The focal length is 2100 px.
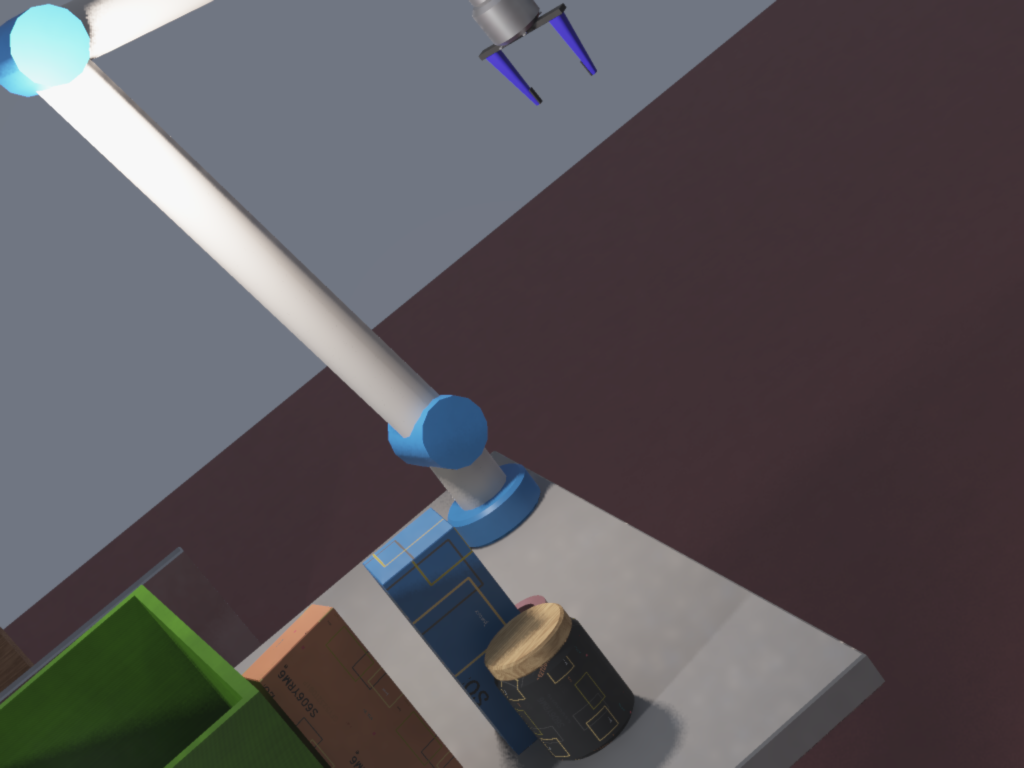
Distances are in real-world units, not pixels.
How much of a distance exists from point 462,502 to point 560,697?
51.0cm

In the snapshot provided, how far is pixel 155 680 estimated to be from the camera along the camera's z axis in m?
1.877

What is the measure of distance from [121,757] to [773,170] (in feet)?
12.114

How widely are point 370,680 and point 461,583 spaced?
11.2cm

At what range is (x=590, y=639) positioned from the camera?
5.298ft

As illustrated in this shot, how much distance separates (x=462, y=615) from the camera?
1.647m

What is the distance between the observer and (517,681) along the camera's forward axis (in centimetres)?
158.9

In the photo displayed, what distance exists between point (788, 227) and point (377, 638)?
3038mm

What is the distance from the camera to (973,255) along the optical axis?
416.7 cm

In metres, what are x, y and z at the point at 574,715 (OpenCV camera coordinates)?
(0.047, 0.251, 1.592)

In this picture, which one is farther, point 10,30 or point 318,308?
point 318,308

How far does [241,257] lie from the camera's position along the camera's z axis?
194.4 centimetres

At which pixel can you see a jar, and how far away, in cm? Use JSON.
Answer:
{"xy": [559, 682], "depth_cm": 158.3}

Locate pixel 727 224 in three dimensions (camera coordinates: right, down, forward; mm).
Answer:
(533, -394, 5193)

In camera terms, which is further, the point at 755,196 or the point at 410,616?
the point at 755,196

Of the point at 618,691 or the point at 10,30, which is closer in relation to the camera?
the point at 618,691

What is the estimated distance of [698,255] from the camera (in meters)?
5.137

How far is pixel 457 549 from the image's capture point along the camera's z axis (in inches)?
64.45
